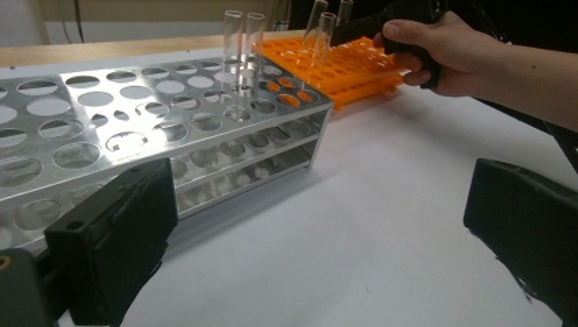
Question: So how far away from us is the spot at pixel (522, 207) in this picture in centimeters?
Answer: 7.5 centimeters

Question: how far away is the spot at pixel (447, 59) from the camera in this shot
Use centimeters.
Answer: 32.9 centimeters

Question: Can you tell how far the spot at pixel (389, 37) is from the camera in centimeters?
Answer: 34.0 centimeters

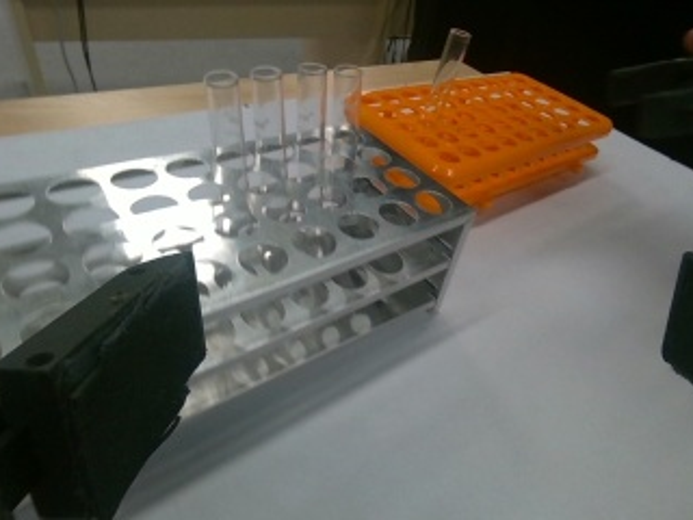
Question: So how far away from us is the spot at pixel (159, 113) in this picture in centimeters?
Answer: 44.9 centimeters

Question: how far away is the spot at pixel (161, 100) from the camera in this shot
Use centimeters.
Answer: 46.9 centimeters

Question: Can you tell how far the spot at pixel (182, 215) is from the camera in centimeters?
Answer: 19.7 centimeters

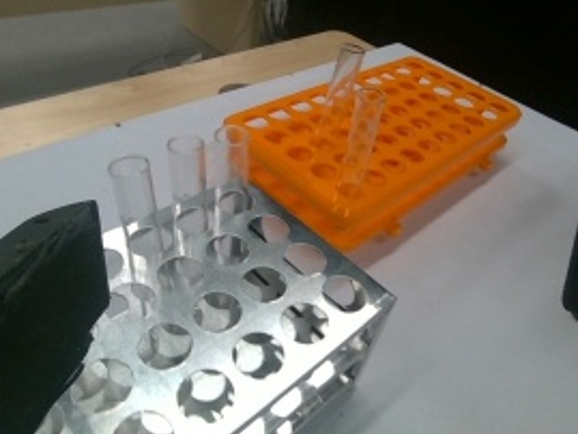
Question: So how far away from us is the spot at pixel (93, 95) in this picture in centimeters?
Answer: 45.1 centimeters

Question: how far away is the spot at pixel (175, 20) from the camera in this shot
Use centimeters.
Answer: 225.4 centimeters

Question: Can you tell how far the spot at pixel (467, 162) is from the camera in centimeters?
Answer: 37.9 centimeters

